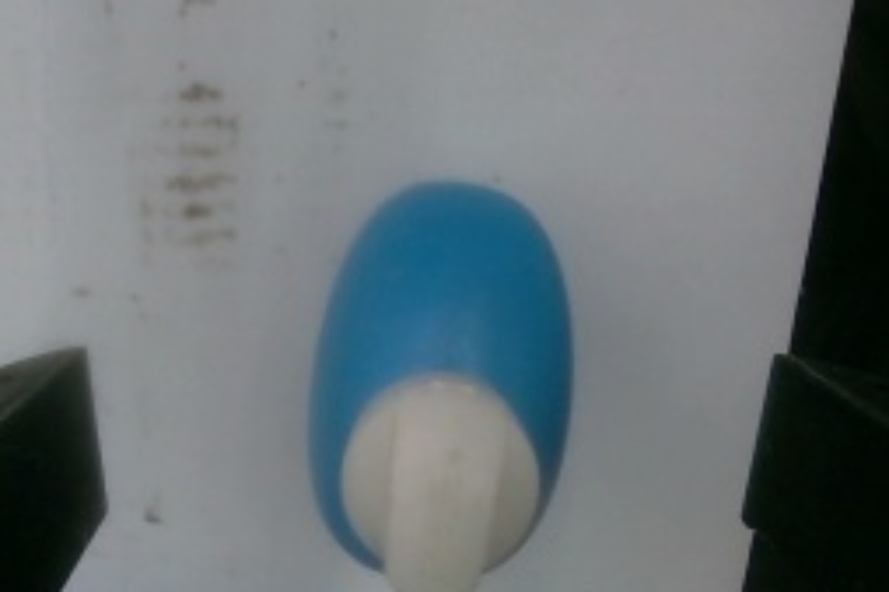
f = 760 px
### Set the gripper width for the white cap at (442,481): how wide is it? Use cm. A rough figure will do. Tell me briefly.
The real-world width of the white cap at (442,481) is close to 3 centimeters.

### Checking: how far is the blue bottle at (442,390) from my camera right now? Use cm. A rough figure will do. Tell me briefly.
The camera is separated from the blue bottle at (442,390) by 13 centimeters.

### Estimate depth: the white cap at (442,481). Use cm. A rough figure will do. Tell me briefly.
The white cap at (442,481) appears at a camera distance of 12 centimeters.

